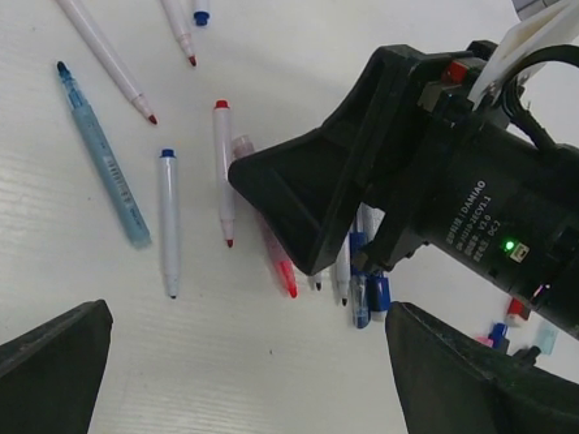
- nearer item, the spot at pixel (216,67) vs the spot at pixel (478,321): spot at pixel (216,67)
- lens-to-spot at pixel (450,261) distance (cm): 39.7
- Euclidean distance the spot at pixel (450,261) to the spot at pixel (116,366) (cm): 25.8
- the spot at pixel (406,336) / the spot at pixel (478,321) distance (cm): 30.3
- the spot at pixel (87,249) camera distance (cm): 26.8
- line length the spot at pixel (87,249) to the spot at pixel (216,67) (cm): 13.4
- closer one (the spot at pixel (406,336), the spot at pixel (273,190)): spot at pixel (406,336)
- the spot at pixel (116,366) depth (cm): 26.9
